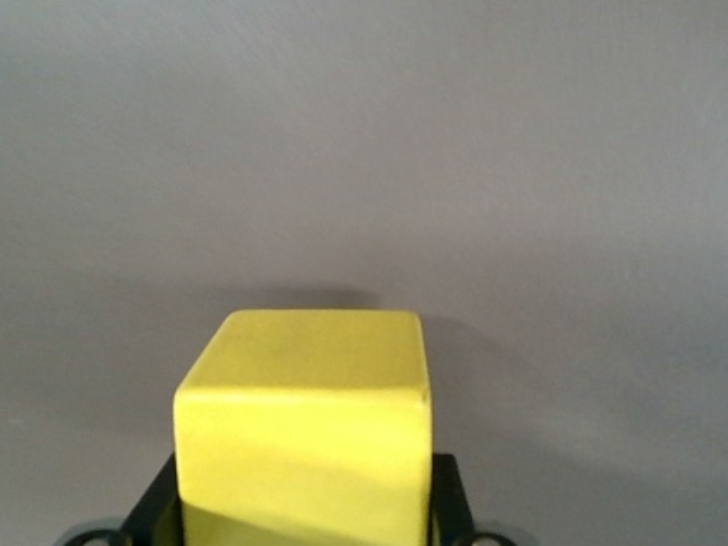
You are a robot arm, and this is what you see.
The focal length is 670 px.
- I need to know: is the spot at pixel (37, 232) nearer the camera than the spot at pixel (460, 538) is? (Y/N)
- N
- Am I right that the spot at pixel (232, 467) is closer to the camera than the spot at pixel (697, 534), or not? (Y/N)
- Y
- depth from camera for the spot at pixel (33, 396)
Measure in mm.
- I'd say 208 mm.
